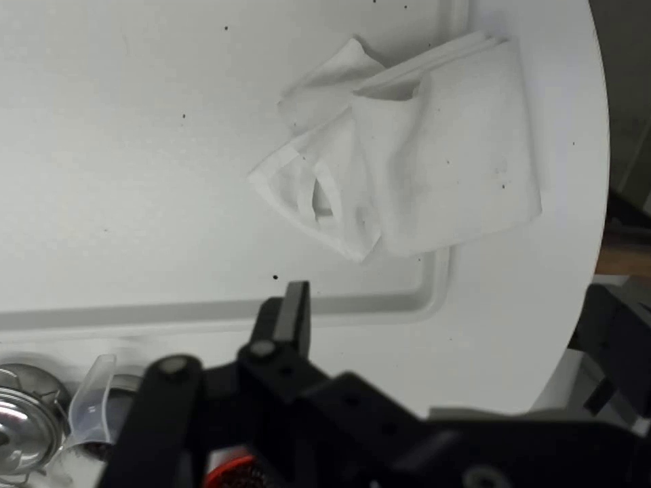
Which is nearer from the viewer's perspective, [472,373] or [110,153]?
[110,153]

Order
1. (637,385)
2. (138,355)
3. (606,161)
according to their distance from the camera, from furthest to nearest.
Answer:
(138,355) → (606,161) → (637,385)

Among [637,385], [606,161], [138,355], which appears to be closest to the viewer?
[637,385]

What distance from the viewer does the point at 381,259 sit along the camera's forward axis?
44.5cm

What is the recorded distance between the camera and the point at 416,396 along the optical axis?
1.687 feet

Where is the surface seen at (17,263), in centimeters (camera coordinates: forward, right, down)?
(42.9, -25.6, 1.7)

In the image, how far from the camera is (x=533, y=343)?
0.494 metres

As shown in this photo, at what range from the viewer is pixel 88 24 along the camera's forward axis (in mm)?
356

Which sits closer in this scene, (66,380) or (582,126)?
(582,126)

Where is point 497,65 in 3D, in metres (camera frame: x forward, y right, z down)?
(0.325, 0.114, -0.119)

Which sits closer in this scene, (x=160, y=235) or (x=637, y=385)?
(x=637, y=385)

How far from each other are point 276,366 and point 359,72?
303 mm

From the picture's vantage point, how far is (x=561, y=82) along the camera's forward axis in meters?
0.392

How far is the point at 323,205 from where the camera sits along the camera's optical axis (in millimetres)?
411

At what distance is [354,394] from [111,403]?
38.1cm

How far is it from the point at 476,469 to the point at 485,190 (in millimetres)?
322

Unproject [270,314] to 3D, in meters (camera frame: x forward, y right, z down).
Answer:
(0.135, -0.015, 0.019)

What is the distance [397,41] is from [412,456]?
1.145 ft

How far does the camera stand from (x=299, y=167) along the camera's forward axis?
1.305ft

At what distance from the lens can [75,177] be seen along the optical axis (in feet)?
1.313

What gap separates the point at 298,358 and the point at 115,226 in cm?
35.3

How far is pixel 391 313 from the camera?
17.89 inches

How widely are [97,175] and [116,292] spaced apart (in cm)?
10.6
